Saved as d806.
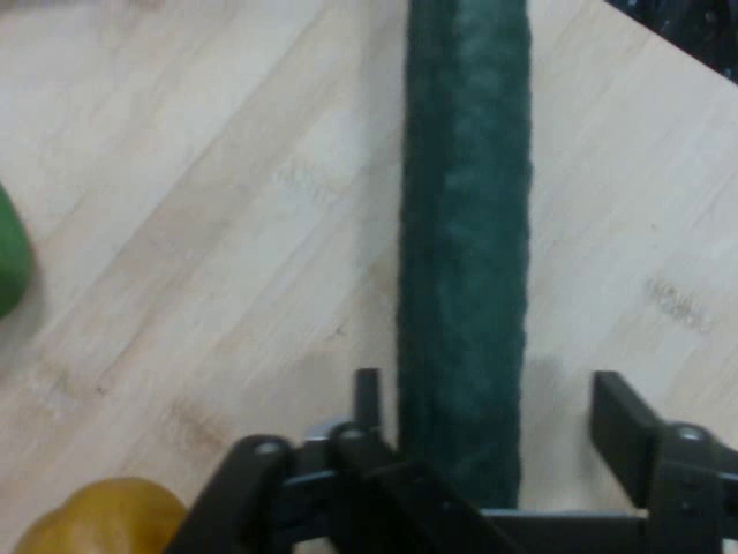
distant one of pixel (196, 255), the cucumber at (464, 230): pixel (196, 255)
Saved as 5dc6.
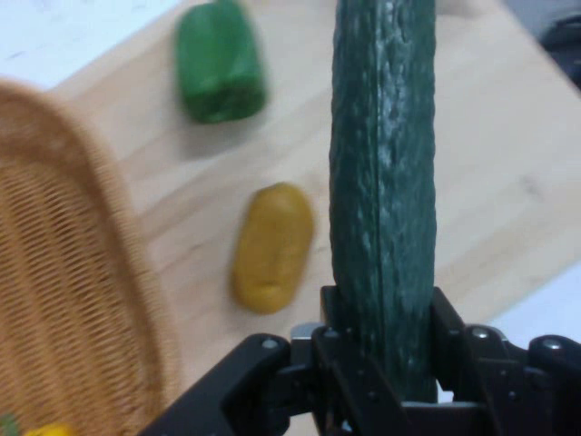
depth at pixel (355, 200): 15.3 cm
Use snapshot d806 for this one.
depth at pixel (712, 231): 22.4 cm
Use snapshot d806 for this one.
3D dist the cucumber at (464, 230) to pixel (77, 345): 13.9 cm
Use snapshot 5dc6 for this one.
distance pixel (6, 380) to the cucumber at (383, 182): 37.8 cm
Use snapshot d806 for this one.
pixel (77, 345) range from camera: 23.5 cm
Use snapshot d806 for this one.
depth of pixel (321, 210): 23.6 cm
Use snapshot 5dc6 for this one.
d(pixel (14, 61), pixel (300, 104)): 24.5 cm
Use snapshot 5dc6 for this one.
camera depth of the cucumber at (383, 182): 15.0 cm
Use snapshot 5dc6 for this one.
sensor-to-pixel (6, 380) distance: 41.3 cm
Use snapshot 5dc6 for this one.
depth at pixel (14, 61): 46.6 cm
